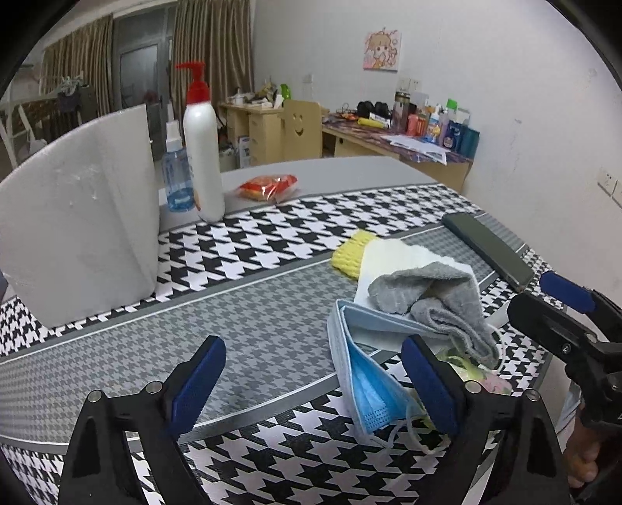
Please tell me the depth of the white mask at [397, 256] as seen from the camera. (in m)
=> The camera is 0.212 meters from the white mask at [397, 256].
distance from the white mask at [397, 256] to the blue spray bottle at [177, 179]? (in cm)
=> Roughly 28.7 centimeters.
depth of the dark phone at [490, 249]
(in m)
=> Depth: 0.261 meters.
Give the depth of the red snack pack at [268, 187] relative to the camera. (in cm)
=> 30.8 centimeters, roughly.
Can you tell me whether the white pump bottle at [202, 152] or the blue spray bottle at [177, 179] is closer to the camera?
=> The white pump bottle is the nearer one.
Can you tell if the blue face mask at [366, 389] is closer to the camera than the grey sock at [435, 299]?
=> yes
